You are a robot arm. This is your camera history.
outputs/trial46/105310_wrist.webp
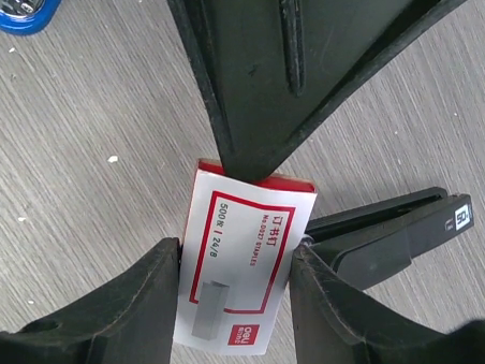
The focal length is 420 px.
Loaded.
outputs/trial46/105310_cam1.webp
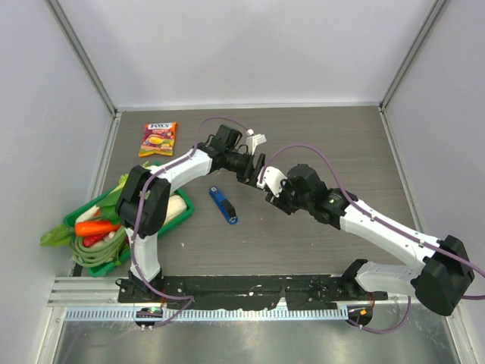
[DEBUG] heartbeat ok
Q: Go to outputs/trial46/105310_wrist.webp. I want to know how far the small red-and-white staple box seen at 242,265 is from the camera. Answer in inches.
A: Roughly 5.3 inches from the viewpoint.
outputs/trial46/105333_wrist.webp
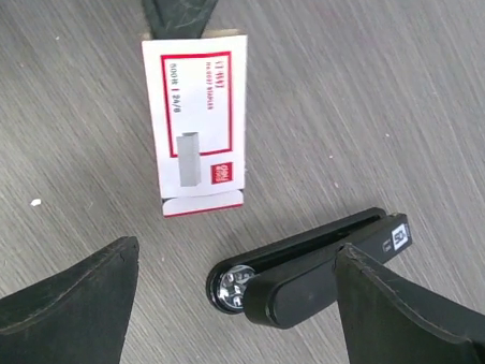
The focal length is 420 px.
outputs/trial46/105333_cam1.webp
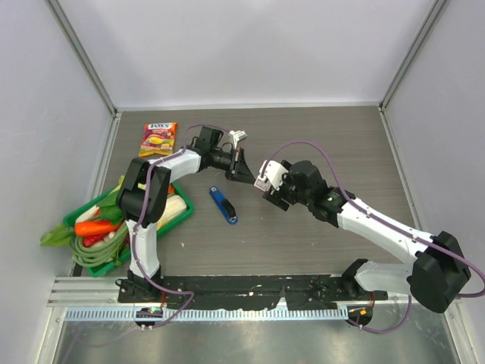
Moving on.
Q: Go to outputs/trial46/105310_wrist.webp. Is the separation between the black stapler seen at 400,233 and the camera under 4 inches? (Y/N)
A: N
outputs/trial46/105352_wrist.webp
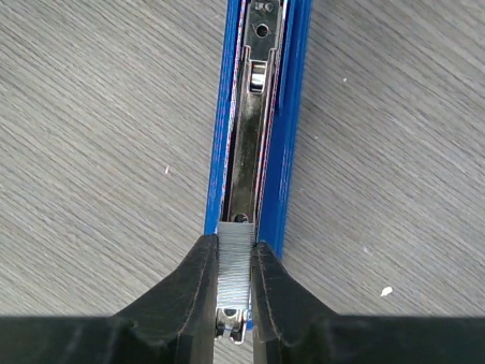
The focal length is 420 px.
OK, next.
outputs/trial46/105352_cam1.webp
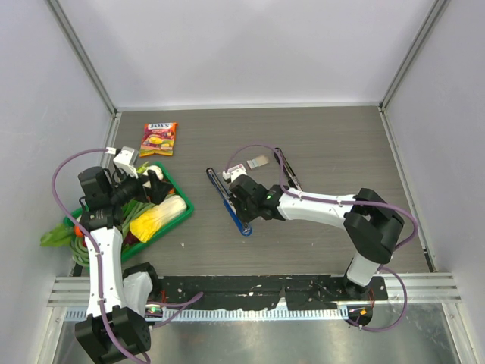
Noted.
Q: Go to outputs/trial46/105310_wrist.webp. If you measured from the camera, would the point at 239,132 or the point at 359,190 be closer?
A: Looks like the point at 239,132.
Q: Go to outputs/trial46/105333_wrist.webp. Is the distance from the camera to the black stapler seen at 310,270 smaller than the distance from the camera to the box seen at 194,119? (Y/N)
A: N
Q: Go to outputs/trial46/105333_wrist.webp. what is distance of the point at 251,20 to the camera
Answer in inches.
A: The camera is 11.6 inches from the point at 251,20.
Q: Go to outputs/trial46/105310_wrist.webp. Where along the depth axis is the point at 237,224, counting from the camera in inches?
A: About 5.1 inches from the camera.
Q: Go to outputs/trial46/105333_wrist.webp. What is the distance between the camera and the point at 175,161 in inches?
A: Roughly 6.7 inches from the viewpoint.
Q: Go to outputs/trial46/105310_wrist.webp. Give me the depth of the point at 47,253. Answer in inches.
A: Roughly 9.6 inches.
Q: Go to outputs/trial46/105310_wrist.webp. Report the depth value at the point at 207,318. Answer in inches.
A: About 5.6 inches.
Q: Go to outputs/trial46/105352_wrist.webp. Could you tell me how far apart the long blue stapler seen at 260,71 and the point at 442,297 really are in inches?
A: Approximately 5.1 inches.
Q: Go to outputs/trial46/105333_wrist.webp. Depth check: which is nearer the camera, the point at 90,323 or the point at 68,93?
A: The point at 90,323, by the look of it.
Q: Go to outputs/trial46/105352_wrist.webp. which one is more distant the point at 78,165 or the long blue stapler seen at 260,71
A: The farther one is the point at 78,165.
